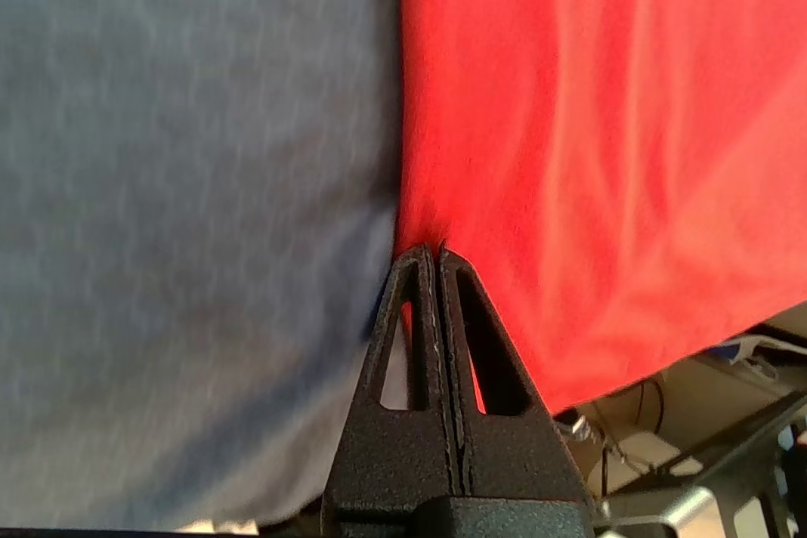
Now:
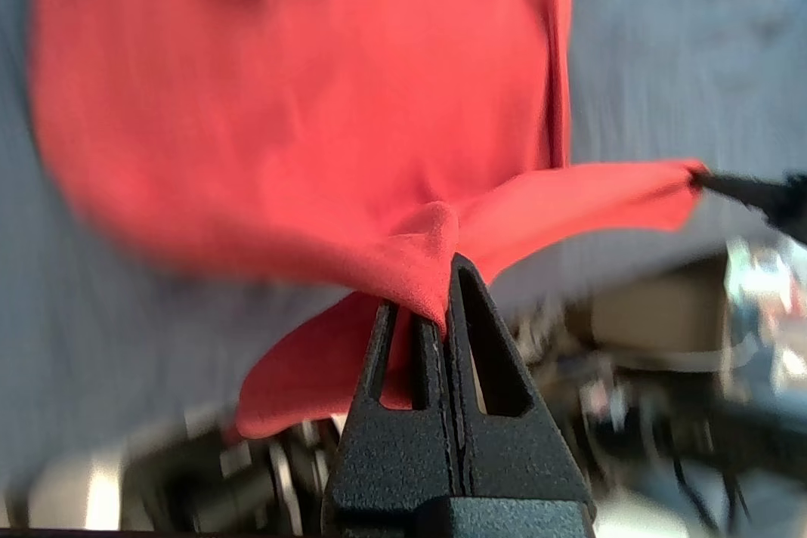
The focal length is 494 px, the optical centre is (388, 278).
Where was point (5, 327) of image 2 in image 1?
out of view
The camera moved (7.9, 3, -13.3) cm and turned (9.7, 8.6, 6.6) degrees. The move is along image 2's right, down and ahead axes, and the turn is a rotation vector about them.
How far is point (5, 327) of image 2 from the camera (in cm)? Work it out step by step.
Match in image 1: out of view, so can't triangulate
Depth by eye ≈ 19.4 cm
